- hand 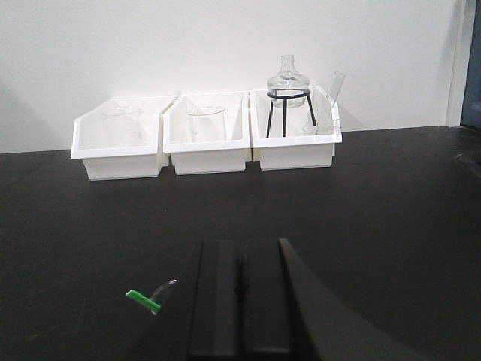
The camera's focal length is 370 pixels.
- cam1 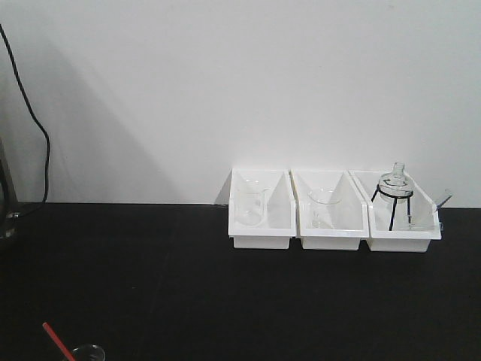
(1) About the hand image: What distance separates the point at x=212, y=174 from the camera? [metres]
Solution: 0.676 metres
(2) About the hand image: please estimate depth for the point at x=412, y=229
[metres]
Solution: 0.465 metres
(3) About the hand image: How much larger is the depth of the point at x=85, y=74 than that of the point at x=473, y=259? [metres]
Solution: 0.424 metres
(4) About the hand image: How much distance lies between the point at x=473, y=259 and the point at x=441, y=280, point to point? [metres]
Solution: 0.057 metres
